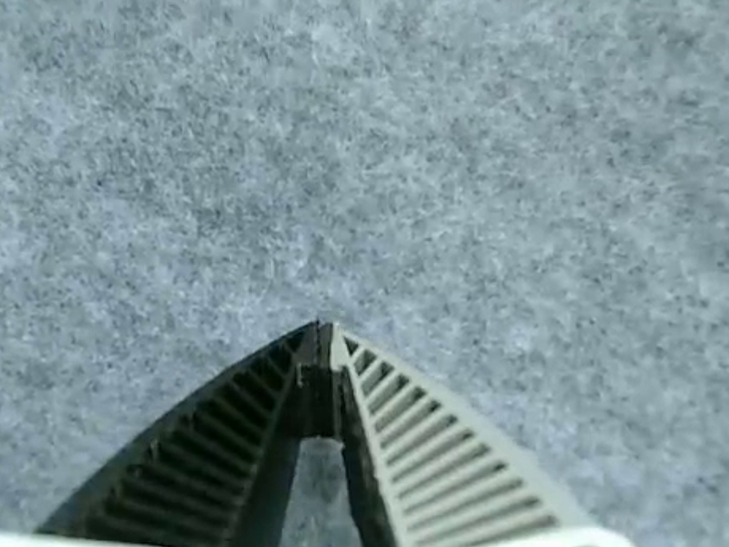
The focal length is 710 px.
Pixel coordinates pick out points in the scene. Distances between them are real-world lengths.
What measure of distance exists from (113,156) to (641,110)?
10.4cm

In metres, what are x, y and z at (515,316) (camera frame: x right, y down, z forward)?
(0.028, 0.008, 0.133)

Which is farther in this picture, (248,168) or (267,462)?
(248,168)

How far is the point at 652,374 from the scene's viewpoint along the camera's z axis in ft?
0.43

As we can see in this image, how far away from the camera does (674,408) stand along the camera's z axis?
0.13 m

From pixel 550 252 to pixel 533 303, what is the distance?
0.01 meters

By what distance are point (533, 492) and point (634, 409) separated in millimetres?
51

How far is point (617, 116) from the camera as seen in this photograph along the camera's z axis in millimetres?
135

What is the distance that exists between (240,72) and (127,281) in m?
0.05

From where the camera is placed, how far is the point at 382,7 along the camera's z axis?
141 mm

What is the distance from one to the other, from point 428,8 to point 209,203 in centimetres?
5.8

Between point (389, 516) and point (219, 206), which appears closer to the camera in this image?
point (389, 516)

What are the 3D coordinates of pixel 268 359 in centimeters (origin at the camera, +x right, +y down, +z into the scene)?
(-1.6, 1.4, 11.8)

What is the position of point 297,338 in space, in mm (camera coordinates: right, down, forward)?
(-12, 11, 125)

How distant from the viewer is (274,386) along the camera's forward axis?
0.12 m

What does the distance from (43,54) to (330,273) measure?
7.7cm

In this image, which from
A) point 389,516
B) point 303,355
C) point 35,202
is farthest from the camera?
point 35,202

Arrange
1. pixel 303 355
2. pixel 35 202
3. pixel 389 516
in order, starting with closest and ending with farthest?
pixel 389 516
pixel 303 355
pixel 35 202

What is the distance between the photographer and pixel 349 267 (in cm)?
13.7

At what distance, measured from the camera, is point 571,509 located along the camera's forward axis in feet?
0.28

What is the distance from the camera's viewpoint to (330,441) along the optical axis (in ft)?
0.43

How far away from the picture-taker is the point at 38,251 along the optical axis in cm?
14.4

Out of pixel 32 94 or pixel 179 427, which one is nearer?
pixel 179 427
